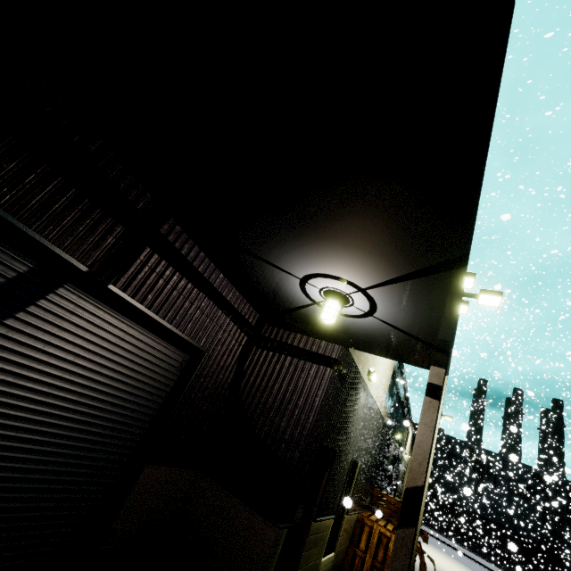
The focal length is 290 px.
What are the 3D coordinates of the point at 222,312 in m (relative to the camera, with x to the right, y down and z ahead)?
(-1.27, 0.55, 5.77)

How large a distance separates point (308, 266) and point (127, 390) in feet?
11.6

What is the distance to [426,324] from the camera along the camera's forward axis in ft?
13.0

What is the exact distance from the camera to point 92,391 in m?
4.15

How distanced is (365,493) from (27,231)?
13.3 metres

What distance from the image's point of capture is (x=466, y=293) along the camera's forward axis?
10289 mm

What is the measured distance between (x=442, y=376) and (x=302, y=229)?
145 inches

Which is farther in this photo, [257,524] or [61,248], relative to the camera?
[257,524]

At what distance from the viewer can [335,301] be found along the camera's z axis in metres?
4.27

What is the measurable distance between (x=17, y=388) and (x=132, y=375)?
1435 mm

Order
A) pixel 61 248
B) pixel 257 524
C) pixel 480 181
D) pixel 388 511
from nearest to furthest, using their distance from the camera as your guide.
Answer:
pixel 480 181, pixel 61 248, pixel 257 524, pixel 388 511

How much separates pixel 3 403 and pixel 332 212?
434 cm

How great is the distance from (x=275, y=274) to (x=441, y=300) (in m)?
2.39

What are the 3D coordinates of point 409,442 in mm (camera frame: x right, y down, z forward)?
(11064, 14099, 25562)

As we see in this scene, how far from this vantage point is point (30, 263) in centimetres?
335

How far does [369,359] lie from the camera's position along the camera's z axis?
27.6ft

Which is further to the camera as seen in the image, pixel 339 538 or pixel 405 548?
pixel 339 538

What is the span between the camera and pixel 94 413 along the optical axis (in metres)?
4.22

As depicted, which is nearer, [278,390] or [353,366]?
[278,390]

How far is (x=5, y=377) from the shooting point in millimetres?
3312

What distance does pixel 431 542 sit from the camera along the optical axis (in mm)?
30078

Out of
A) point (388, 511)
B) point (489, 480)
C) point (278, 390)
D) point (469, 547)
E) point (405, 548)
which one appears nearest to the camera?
point (405, 548)

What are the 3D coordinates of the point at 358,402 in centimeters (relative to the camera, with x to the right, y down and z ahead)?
(205, 331, 805)
